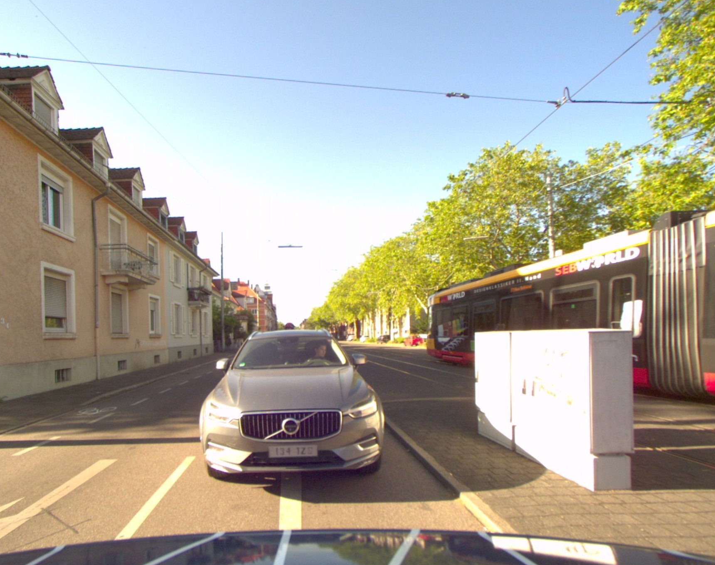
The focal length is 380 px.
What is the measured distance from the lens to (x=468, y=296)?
50.3 feet

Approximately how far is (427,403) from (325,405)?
5392 millimetres

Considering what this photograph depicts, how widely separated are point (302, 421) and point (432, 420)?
417cm

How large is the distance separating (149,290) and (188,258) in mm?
8083

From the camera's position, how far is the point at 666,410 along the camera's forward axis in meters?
7.82

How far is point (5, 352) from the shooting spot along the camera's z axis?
26.0ft

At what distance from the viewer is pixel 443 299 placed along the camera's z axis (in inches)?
690

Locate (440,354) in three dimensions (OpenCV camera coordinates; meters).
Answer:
(3.52, 3.25, 17.56)

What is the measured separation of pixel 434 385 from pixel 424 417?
4.38 meters

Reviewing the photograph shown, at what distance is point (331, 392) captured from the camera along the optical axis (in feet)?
13.0

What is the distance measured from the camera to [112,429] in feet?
20.5

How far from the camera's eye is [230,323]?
3649 cm

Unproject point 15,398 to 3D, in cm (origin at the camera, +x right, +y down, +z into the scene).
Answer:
(-879, 286, 799)

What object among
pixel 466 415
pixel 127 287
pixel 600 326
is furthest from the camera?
pixel 127 287

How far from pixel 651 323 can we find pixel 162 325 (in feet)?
65.3

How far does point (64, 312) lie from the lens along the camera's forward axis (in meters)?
10.8

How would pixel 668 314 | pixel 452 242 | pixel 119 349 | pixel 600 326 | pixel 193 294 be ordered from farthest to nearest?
pixel 452 242, pixel 193 294, pixel 119 349, pixel 600 326, pixel 668 314

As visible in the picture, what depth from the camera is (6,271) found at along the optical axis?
8.36 metres

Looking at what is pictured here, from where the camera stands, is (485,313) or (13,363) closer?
(13,363)

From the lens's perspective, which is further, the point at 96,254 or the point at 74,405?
the point at 96,254

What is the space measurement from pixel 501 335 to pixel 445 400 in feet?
15.5

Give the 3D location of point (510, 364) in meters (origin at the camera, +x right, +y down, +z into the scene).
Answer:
(1.72, 0.98, 4.71)
